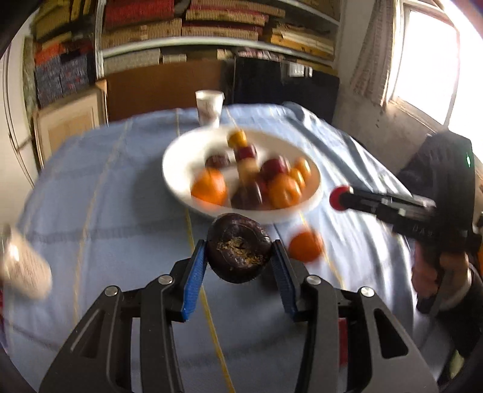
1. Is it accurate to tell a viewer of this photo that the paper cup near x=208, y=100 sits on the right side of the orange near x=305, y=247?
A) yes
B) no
B
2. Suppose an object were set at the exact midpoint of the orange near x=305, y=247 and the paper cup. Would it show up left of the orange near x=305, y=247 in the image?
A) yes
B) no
A
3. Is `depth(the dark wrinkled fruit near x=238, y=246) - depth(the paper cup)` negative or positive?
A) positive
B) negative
B
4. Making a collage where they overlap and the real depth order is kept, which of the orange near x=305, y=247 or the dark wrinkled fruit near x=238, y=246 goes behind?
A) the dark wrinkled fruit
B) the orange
B
